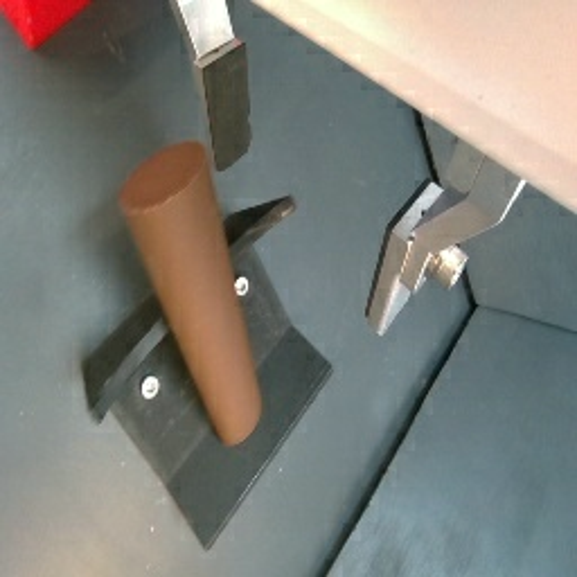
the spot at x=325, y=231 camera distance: 0.293 m
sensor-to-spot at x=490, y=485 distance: 0.322 m
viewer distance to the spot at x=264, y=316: 0.256 m
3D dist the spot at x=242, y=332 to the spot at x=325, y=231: 0.135 m
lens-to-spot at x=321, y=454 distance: 0.297 m
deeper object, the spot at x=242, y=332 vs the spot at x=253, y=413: the spot at x=253, y=413
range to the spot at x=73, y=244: 0.197 m
